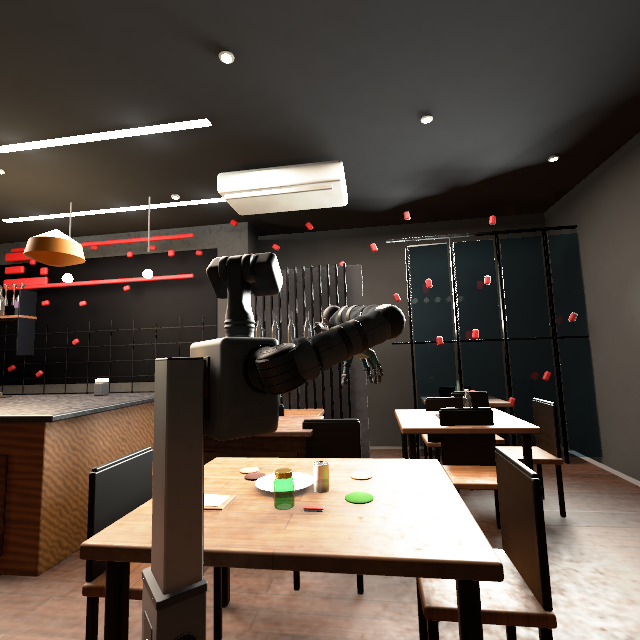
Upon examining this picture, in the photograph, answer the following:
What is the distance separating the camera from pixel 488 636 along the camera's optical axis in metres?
1.669

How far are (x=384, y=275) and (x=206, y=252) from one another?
2.625 metres

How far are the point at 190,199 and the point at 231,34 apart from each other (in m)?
2.478

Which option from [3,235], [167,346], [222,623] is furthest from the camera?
[3,235]

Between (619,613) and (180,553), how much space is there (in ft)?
7.503

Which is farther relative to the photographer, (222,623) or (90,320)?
(90,320)

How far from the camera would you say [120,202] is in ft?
14.679

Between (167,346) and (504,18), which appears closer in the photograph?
(504,18)

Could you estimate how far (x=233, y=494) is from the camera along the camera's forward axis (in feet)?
4.925

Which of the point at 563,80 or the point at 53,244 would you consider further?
the point at 563,80

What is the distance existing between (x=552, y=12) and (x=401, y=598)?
3465 mm

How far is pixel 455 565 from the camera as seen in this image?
963 mm

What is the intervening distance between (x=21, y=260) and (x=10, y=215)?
0.858 meters

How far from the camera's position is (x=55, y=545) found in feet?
7.817

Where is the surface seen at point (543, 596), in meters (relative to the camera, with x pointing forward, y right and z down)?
(1.189, 0.736, 0.910)

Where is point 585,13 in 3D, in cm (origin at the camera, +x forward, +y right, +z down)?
(215.9, 158.7, -183.1)

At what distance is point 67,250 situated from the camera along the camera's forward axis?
6.881 feet

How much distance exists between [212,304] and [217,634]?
3876 mm

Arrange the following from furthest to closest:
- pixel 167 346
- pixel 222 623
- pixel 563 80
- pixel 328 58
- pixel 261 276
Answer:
pixel 167 346
pixel 563 80
pixel 328 58
pixel 222 623
pixel 261 276

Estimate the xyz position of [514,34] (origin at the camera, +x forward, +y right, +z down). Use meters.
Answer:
(2.287, 1.231, -1.807)

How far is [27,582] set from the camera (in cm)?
220.2

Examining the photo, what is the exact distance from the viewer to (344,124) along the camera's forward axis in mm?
3115

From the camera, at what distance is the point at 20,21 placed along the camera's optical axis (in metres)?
2.098
